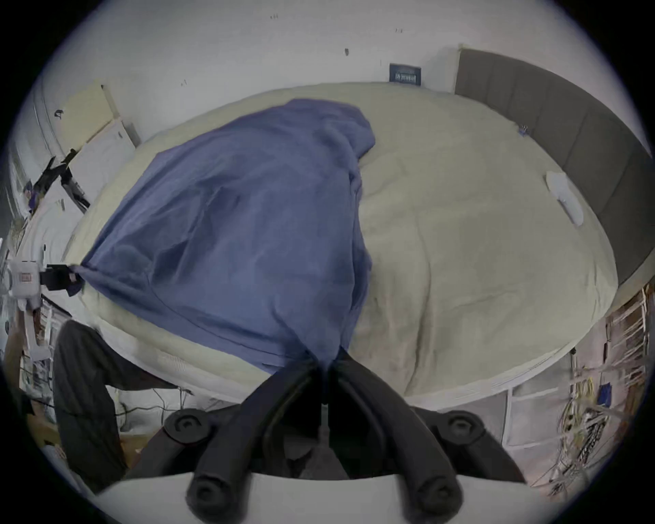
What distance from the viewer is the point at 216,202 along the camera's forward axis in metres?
0.210

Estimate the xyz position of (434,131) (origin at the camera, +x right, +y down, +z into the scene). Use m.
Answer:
(0.206, -0.251, 0.279)

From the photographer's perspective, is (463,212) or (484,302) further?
(463,212)

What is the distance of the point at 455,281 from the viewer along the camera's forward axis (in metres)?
0.144

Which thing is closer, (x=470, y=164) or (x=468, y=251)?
(x=468, y=251)

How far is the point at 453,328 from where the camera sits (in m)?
0.128

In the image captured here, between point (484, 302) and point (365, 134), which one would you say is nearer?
point (484, 302)

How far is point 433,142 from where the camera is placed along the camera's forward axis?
25.5 centimetres

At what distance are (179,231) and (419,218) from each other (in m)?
0.285

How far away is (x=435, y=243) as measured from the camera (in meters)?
0.163

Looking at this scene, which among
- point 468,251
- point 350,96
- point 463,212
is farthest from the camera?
point 350,96

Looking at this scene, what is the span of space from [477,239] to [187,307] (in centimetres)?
31.0

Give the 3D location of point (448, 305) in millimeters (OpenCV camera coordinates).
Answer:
(99, 35, 136)

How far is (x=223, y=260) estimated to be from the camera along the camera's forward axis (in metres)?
0.185

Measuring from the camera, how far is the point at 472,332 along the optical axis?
4.84 inches

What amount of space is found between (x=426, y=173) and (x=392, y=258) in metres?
0.142

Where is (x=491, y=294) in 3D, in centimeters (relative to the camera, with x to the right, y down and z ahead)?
(14.8, 2.9, 13.2)

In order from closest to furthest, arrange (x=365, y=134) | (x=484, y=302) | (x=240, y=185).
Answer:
1. (x=484, y=302)
2. (x=240, y=185)
3. (x=365, y=134)

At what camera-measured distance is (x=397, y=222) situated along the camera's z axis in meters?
0.178

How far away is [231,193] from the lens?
215 millimetres

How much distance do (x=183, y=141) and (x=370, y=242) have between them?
2.315ft

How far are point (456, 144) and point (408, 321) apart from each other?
1.067 feet
